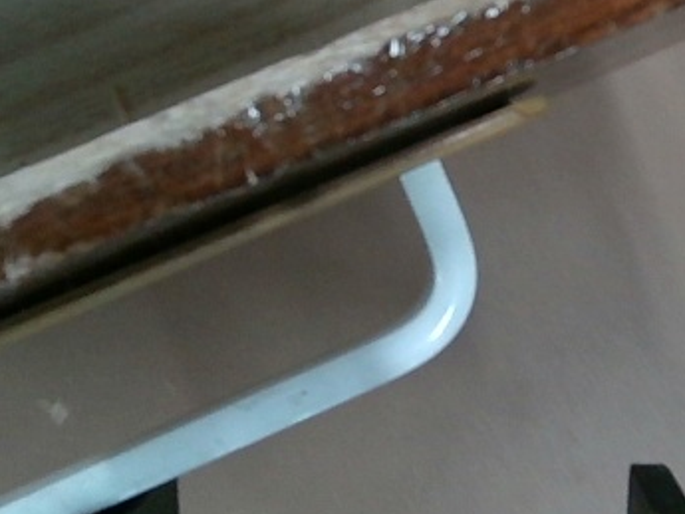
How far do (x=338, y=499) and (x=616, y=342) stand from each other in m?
0.113

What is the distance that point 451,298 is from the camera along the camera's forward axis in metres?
0.159

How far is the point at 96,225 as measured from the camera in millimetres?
93

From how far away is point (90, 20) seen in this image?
0.182 m

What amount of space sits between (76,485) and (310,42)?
102 millimetres

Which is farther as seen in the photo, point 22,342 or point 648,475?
point 22,342

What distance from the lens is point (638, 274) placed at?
0.883 ft

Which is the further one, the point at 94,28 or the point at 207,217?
the point at 94,28

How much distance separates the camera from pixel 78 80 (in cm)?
18.2

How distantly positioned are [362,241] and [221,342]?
0.060 metres

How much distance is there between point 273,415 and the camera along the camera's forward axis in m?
0.155

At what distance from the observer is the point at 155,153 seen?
9.2cm

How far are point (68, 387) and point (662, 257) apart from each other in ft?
0.704

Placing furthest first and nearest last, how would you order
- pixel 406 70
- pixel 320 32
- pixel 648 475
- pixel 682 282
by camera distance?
pixel 682 282 → pixel 320 32 → pixel 648 475 → pixel 406 70

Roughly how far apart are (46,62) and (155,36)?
25 millimetres

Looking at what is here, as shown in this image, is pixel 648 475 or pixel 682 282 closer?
pixel 648 475

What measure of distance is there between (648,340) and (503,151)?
0.283 ft

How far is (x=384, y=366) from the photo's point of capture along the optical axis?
0.512ft

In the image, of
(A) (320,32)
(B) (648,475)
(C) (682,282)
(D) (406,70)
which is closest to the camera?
(D) (406,70)

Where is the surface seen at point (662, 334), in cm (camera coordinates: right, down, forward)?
(11.6, 2.8, 26.8)

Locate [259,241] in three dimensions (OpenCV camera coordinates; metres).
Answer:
(-0.028, -0.006, 0.278)

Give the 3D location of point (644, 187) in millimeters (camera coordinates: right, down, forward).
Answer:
(110, -25, 269)

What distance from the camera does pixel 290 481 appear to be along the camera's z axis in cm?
27.7
